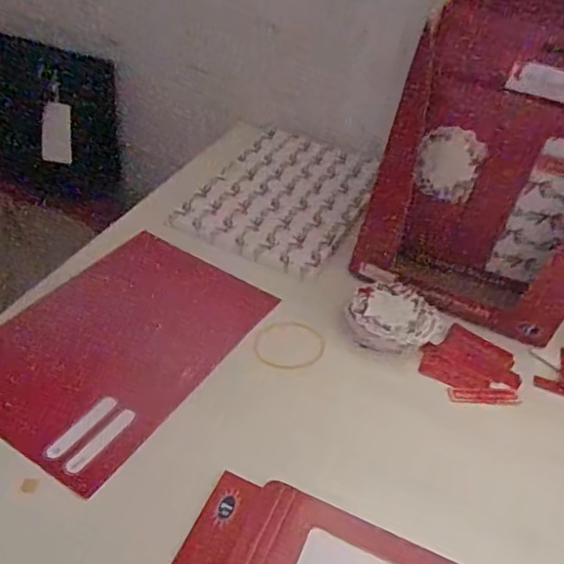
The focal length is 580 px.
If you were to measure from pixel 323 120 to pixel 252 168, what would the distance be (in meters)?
0.177

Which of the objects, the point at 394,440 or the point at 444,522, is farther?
the point at 394,440

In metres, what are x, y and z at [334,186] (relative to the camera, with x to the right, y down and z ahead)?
(0.064, -0.115, 0.722)

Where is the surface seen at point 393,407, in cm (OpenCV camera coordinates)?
(9.4, 10.6, 48.4)

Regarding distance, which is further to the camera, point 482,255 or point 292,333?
point 482,255

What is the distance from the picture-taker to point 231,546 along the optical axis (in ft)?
1.196

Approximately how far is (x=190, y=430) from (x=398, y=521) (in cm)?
16.7

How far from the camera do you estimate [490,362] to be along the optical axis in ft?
1.733

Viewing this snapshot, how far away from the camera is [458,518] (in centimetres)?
42.4

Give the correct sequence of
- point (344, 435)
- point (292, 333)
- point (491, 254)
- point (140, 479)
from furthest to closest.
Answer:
point (491, 254) → point (292, 333) → point (344, 435) → point (140, 479)

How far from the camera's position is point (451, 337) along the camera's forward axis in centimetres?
54.7

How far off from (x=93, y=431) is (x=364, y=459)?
21.0 cm

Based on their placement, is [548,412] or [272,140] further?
[272,140]

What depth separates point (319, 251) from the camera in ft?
2.028

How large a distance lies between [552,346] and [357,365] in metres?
0.195

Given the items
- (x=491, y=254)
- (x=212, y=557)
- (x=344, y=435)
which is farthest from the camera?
(x=491, y=254)

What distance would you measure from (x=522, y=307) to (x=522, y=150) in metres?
0.144

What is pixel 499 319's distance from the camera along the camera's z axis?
57.1 centimetres

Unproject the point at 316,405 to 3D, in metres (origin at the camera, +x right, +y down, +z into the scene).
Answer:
(0.028, 0.101, 0.471)

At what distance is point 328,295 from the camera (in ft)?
1.863

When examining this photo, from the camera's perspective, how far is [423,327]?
0.517 meters

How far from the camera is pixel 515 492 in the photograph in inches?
17.30

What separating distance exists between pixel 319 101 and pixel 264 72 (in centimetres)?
8.5
